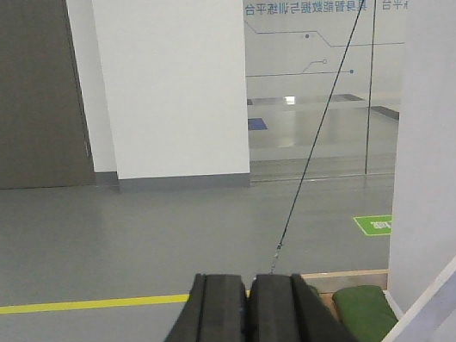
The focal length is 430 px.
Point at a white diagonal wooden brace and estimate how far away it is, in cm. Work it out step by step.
Position in the image: (437, 301)
Edge pixels: (429, 285), (455, 308)
Apparent size = √((455 − 429)² + (308 − 285)²) = 35 px
Real size ≈ 8.4 cm
Distance from the camera = focal length × real size ÷ apparent size = 430 × 8.4 ÷ 35 = 103.2 cm
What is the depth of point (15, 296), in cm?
191.4
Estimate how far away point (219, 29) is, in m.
2.86
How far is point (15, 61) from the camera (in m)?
3.08
